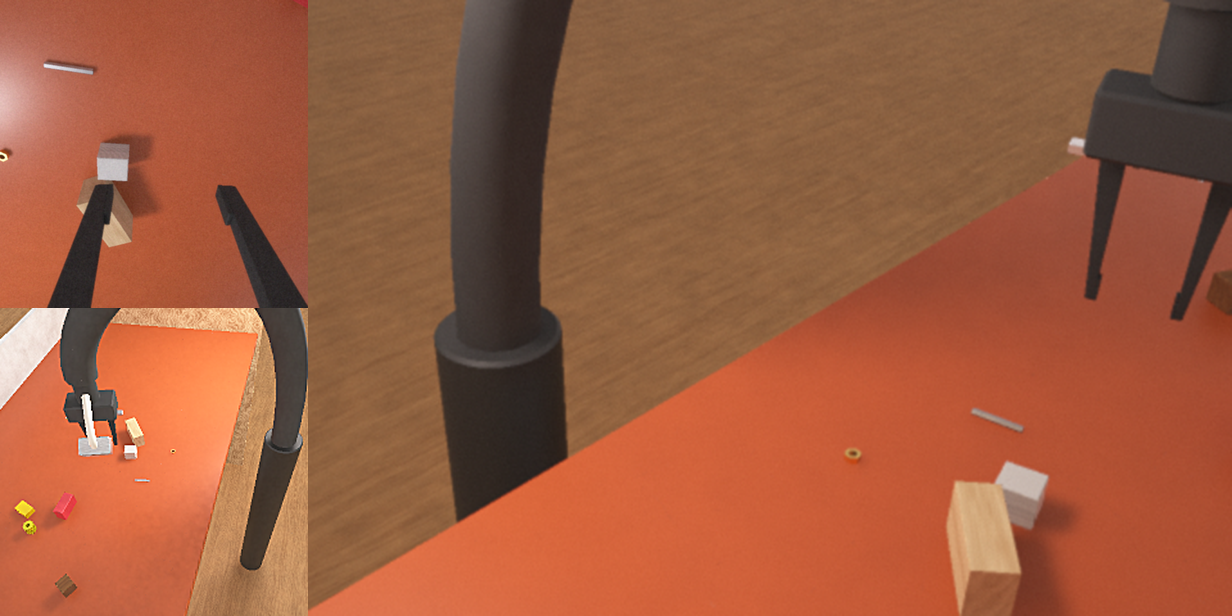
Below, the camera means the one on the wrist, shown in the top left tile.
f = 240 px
Q: Which has the larger distance to the camera, the block at pixel (113, 162) or the spot at pixel (125, 48)?
a: the spot at pixel (125, 48) b: the block at pixel (113, 162)
A: b
Q: Depth check: which is nearer the camera, the spot at pixel (42, 178) or the spot at pixel (116, 263)?
a: the spot at pixel (116, 263) b: the spot at pixel (42, 178)
A: b
Q: How far away does the nut at pixel (3, 157) sit from the point where this was shot?
a: 4.4 inches b: 9.2 inches c: 13.4 inches d: 6.4 inches
A: b
Q: How far is the spot at pixel (19, 7) from where the picture was taken?
a: 6.5 inches b: 13.4 inches
A: a
